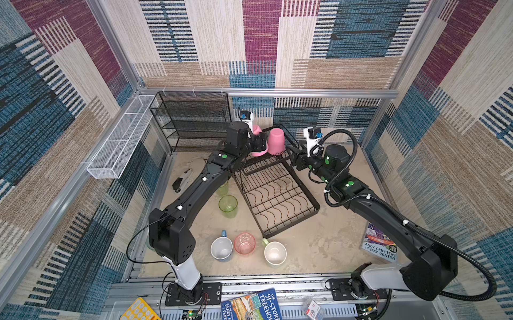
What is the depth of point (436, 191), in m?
0.758
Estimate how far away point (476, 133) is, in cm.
61.4
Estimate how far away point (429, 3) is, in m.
0.736
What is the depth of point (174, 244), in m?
0.453
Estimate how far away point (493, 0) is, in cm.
56.4
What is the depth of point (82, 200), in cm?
65.2
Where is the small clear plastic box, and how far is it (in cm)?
(312, 309), 70.0 cm
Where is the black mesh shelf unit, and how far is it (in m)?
(171, 109), 1.049 m
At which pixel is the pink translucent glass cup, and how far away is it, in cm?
(244, 243), 86.2 cm
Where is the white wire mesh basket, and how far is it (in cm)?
(116, 149), 75.1 cm
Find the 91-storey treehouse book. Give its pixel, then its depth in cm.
(261, 305), 70.3 cm
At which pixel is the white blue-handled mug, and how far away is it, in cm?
(221, 247), 82.9 cm
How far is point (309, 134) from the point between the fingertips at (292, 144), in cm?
12.0
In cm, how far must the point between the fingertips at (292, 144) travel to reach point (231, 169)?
27.1
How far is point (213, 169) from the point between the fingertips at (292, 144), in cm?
32.4
